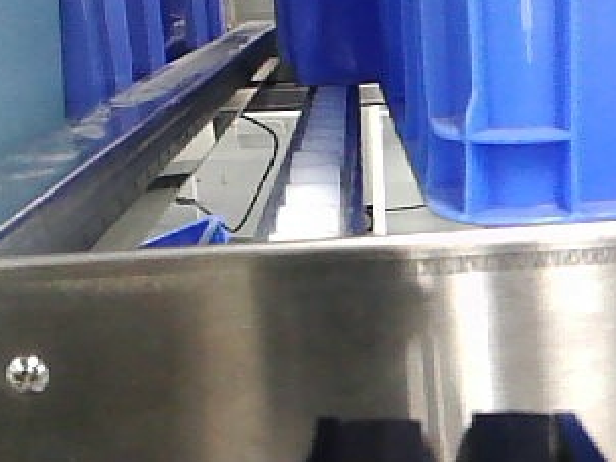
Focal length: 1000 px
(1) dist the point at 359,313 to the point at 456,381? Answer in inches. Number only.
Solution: 1.1
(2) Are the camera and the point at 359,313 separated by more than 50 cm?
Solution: No.
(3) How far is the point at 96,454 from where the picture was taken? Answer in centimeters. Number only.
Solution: 23.4
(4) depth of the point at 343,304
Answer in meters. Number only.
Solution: 0.225
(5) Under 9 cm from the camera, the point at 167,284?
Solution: No.
